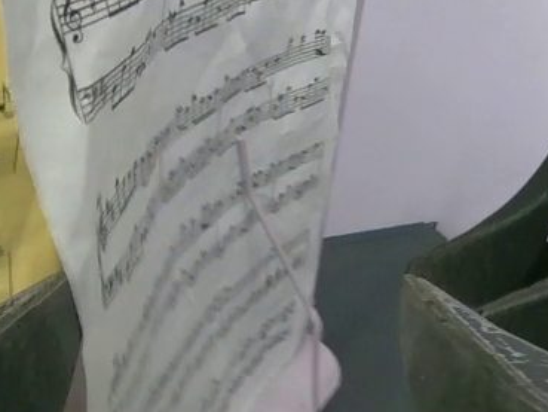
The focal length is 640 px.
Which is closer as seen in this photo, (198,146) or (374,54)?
(198,146)

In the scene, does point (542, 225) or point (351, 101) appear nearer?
point (542, 225)

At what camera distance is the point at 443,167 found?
0.887 m

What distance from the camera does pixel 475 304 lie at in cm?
33.2

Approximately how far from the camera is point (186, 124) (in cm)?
21.9

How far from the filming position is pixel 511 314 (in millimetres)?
275

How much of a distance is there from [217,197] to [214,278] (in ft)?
0.128

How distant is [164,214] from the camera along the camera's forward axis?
0.217m

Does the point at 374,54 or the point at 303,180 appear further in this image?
the point at 374,54

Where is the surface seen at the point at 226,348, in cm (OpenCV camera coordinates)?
(-2.2, 6.7, 29.9)

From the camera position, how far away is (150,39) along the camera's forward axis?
17.9cm

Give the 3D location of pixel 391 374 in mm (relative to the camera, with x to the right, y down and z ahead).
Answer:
(114, 164, 625)

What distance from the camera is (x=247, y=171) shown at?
273 mm

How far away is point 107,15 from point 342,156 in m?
0.834

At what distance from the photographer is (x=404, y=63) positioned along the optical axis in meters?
0.875

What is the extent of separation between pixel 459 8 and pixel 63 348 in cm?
78.6

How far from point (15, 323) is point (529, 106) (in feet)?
2.591

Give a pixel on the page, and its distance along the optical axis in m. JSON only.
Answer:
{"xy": [210, 150], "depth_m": 0.241}
